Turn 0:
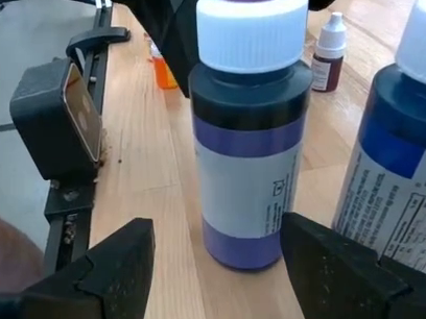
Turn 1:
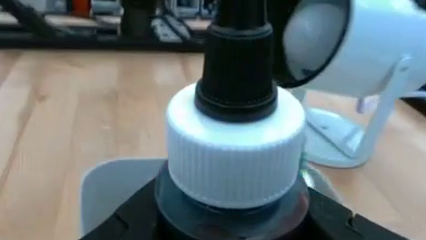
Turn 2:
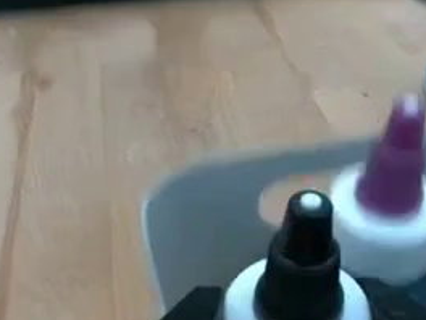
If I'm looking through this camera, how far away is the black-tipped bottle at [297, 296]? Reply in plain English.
78 millimeters from the camera.
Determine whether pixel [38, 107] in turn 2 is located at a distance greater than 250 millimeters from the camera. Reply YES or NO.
YES.
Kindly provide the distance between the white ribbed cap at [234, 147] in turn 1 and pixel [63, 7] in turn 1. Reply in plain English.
About 2612 millimeters apart.
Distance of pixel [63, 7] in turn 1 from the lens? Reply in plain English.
Roughly 2341 millimeters.
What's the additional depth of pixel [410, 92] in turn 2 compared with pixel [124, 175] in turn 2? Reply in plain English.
That's about 61 millimeters.
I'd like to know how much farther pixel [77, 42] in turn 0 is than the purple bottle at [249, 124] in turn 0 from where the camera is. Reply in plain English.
by 235 millimeters
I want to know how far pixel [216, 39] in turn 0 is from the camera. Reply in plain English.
Estimated at 82 millimeters.
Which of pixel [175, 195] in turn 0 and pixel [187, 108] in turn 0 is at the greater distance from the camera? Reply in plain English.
Pixel [187, 108] in turn 0 is further.
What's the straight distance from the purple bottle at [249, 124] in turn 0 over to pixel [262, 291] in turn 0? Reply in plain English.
Somewhere around 71 millimeters.
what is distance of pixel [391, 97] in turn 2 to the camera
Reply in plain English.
Close to 357 millimeters.
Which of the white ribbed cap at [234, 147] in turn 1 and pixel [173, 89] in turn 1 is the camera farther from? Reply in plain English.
Pixel [173, 89] in turn 1 is further away.
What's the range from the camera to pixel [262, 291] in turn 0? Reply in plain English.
The camera is 127 millimeters from pixel [262, 291] in turn 0.
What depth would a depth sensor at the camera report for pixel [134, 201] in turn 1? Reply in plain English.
Estimated at 80 millimeters.
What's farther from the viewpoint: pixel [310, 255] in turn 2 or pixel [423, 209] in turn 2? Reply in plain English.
Pixel [423, 209] in turn 2 is the more distant one.
